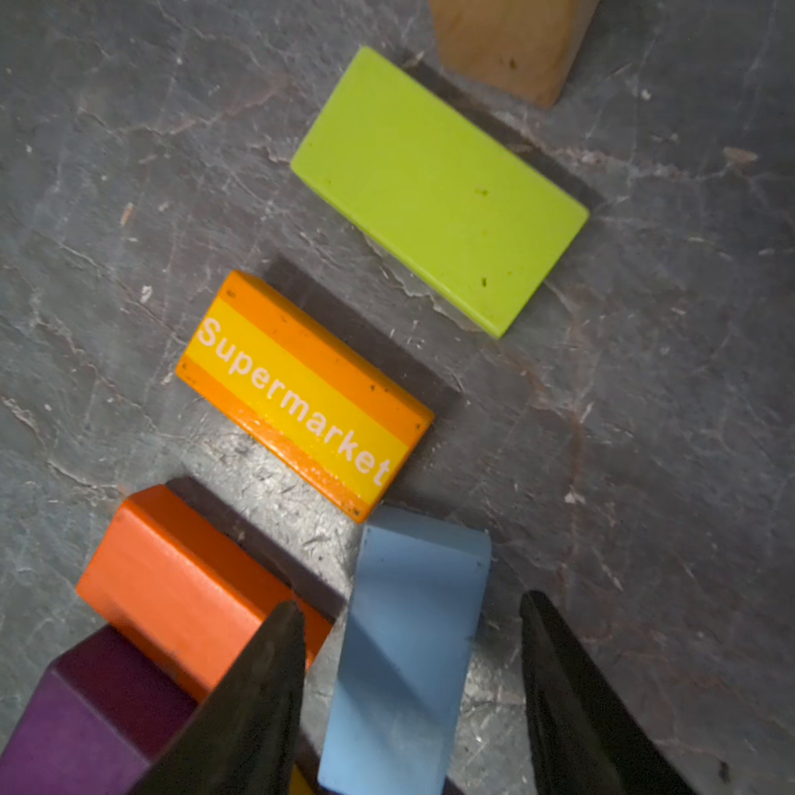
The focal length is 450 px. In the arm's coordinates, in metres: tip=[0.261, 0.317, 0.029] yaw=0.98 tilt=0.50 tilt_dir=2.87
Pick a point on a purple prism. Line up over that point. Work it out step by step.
Purple prism: at (92, 723)
Where the gripper would land: (412, 633)
Error right in the picture ≈ -0.070 m
Error up in the picture ≈ -0.019 m
Picture right, in the arm's axes = (cos(yaw), sin(yaw)) = (cos(0.98), sin(0.98)) = (0.557, 0.830)
Picture up, in the arm's axes = (-sin(yaw), cos(yaw)) = (-0.830, 0.557)
Move = error right * picture right + error up * picture up = -0.070 * (0.557, 0.830) + (-0.019) * (-0.830, 0.557) = (-0.023, -0.069) m
Target = tip + move = (0.261, 0.317) + (-0.023, -0.069) = (0.238, 0.248) m
Length of the move = sqrt((-0.023)^2 + (-0.069)^2) = 0.073 m
Lined up already (within 0.02 m)? 0.073 >= 0.02, so no
